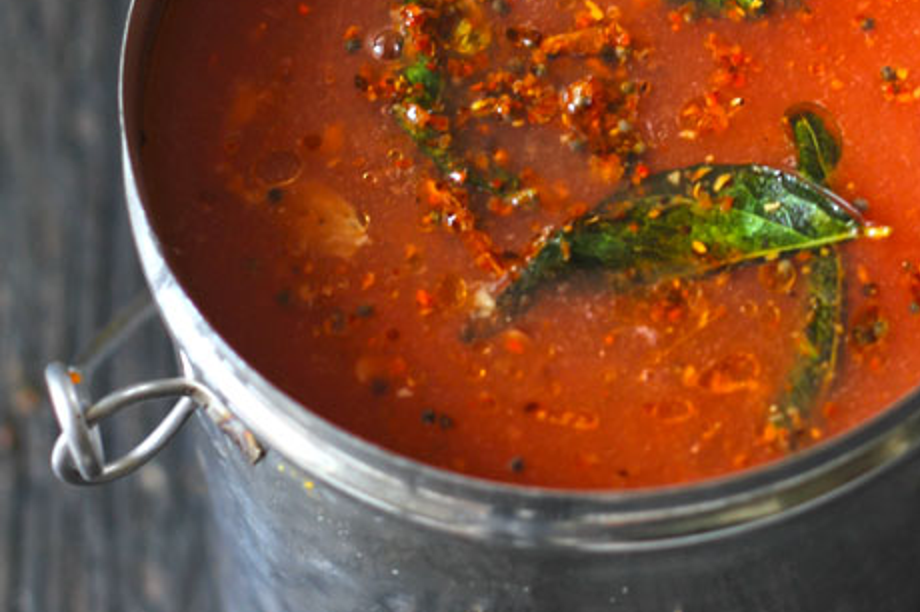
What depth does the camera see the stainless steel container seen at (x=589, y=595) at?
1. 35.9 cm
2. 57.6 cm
1
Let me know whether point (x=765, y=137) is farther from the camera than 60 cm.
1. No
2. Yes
1
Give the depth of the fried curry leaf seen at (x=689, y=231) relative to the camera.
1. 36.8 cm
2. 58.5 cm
1
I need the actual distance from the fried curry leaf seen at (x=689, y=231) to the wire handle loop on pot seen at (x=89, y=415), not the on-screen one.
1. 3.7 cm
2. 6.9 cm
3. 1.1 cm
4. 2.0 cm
2
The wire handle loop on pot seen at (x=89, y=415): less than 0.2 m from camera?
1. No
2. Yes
1
